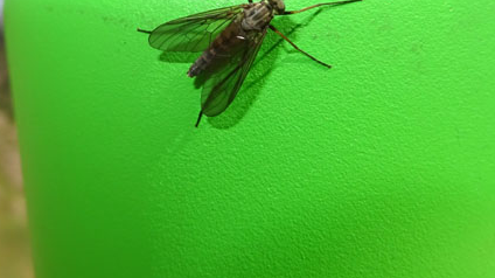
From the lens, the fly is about 116 millimeters away.
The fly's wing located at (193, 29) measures 5 millimeters across.
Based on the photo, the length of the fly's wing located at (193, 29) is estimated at 12 millimeters.
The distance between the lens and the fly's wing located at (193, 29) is 116 millimeters.
